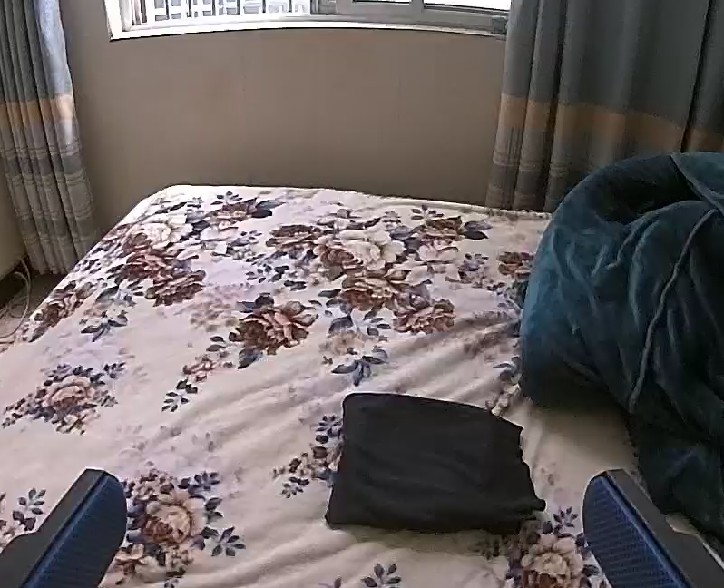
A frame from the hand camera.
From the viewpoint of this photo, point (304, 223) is 1424 millimetres away.
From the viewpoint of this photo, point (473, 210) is 1491 millimetres away.
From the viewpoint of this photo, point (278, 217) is 1453 millimetres away.
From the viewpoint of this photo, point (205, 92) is 1656 millimetres away.
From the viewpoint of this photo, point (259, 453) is 838 millimetres away.
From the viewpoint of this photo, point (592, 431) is 890 millimetres away.
